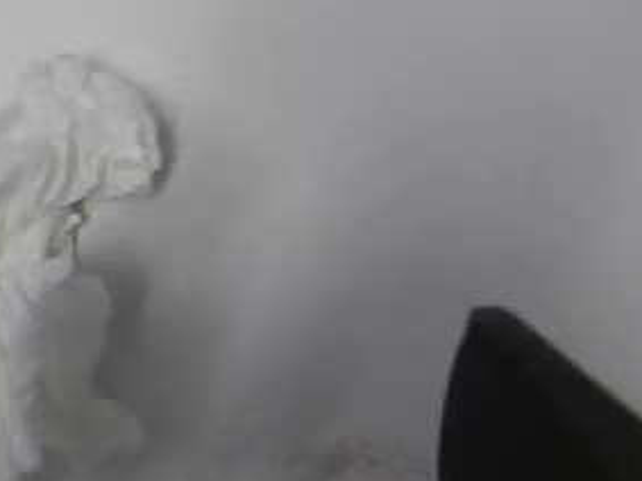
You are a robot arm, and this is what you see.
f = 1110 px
the wad @ x=44, y=262 distance from lens (centimeters) ... 19.4
the spot at pixel x=314, y=346 depth (centimeters) ... 20.1
real distance the wad @ x=44, y=262 to the spot at pixel x=314, y=346 (centimeters) ... 5.0
depth at the spot at pixel x=110, y=128 (centimeters) ... 19.2
